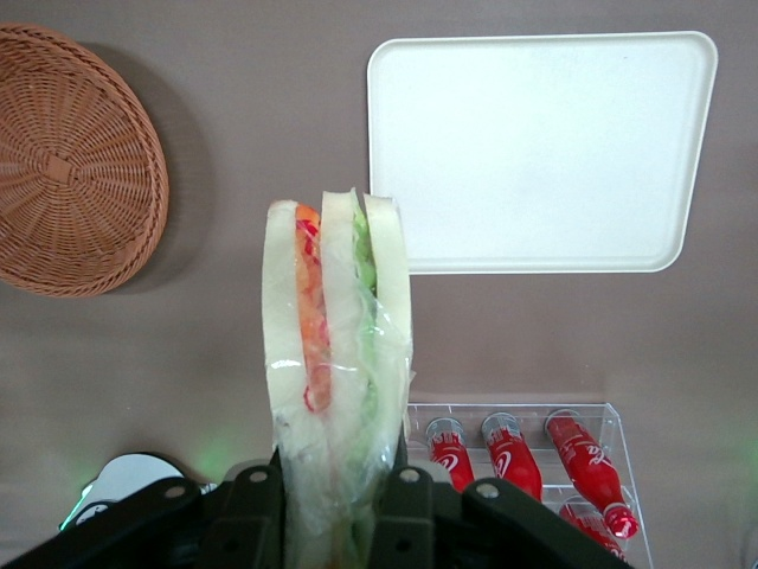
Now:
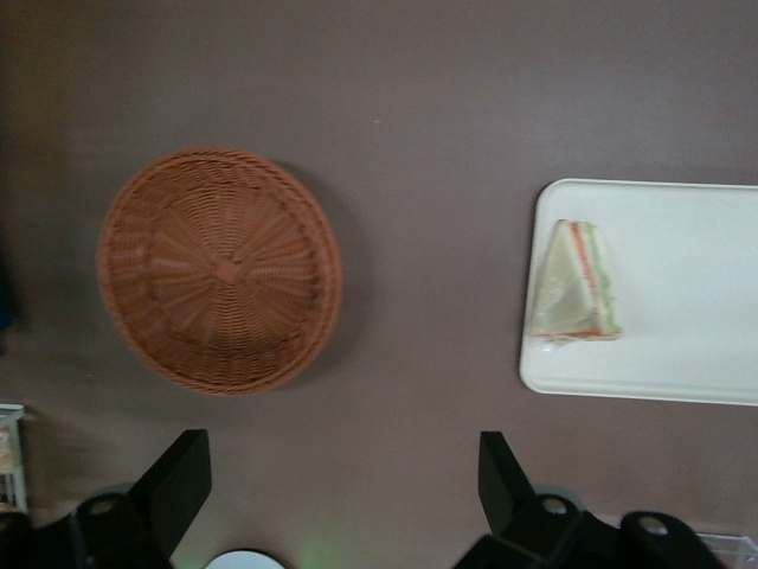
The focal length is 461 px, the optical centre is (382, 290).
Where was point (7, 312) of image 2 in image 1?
out of view
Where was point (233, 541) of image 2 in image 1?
[124, 445]
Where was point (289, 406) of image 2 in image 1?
[153, 308]
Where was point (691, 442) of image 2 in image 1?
[552, 315]
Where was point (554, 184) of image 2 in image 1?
[385, 45]
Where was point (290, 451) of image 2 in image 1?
[163, 353]
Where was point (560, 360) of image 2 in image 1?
[414, 240]
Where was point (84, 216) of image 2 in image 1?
out of view
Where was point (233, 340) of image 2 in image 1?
[81, 243]
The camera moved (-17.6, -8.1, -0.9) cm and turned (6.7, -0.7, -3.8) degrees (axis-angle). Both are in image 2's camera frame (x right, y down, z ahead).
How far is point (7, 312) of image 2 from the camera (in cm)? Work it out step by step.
In image 1: out of view, so can't triangulate
Depth ≈ 57.7 cm
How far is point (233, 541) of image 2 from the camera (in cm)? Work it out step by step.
In image 1: (124, 445)
Lens distortion: small
Without the rotation = (124, 445) rotated by (-6.7, 0.7, 3.8) degrees = (108, 488)
Disparity in x = 108 − 233 = -125 px
Pixels from centre = 108 − 382 = -274 px
Depth = (focal length × move right − pixels from centre × move ahead) / disparity = (461 × (-17.6) − (-274) × (-0.9)) / (-125) = (-8113.6 − 246.6) / (-125) = -8360.2 / (-125) = 66.9 cm
